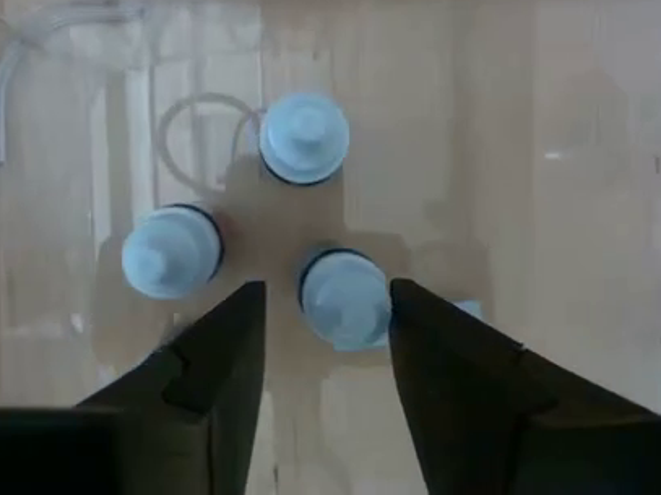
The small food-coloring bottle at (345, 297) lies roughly 1.1 centimetres from the fingertips.
